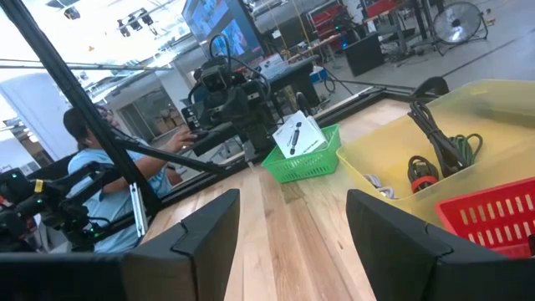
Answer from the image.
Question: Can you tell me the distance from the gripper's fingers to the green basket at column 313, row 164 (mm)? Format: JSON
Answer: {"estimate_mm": 413}

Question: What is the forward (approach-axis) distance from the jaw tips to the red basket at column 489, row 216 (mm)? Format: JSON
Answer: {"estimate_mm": 115}

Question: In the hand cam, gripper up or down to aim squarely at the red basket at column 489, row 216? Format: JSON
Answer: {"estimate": "down"}

